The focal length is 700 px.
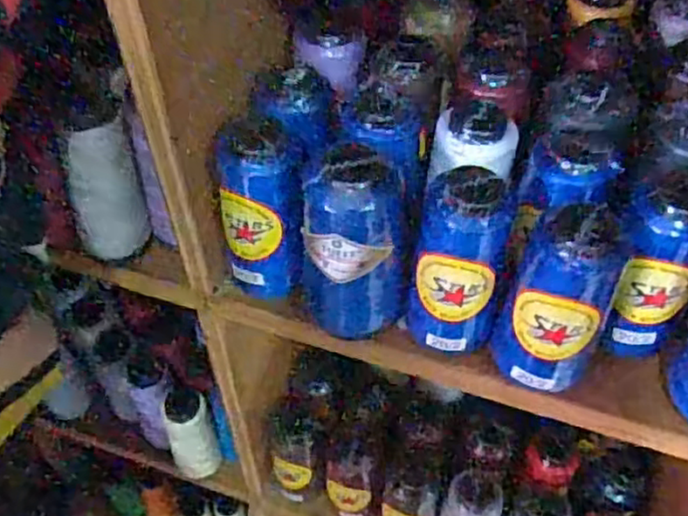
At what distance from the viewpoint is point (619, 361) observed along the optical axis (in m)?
0.384

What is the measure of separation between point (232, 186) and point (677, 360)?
252 millimetres

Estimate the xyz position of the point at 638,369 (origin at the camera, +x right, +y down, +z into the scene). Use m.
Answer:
(0.162, 0.061, 0.381)

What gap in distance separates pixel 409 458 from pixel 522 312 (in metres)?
0.309

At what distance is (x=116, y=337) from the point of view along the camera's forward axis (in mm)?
667

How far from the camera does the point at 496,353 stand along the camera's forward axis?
386 mm

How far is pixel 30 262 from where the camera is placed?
42.4 cm

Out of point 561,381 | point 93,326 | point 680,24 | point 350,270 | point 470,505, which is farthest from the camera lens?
point 93,326

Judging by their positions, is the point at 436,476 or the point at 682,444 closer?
the point at 682,444

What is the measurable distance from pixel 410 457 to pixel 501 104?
35.0 centimetres

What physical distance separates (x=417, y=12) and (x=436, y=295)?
0.186 m

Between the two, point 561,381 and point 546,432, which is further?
point 546,432

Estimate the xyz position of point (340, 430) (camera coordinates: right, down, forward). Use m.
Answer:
(-0.003, 0.152, 0.621)

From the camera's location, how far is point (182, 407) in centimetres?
67.1

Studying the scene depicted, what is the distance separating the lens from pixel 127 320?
26.20 inches

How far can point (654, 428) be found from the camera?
15.17 inches

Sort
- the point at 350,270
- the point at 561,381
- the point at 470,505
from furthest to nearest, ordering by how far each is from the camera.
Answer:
the point at 470,505, the point at 561,381, the point at 350,270

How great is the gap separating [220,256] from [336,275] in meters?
0.095

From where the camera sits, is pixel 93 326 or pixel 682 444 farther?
pixel 93 326

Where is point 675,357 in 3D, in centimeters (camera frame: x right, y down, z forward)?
(17.5, 5.3, 36.7)

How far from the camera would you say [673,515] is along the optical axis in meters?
0.553

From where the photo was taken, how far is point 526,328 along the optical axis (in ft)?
1.145

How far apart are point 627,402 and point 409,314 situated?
130 mm
